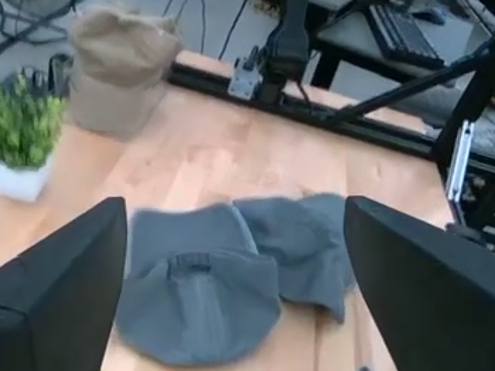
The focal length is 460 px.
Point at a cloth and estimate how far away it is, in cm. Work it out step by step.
Pixel: (125, 41)
Opposite edges: (105, 132), (132, 11)
Size in the image = √((132 - 105)² + (132 - 11)²) = 124 px
True size ≈ 21.4 cm
Distance from the camera = focal length × true size / size in the image = 460 × 21.4 / 124 = 79.4 cm
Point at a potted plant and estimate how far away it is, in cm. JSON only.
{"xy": [16, 113], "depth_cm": 56.2}
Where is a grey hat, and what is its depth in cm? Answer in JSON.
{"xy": [198, 315], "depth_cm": 50.7}
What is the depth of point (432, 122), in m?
1.04
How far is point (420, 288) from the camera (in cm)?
7.5
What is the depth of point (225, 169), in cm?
77.9
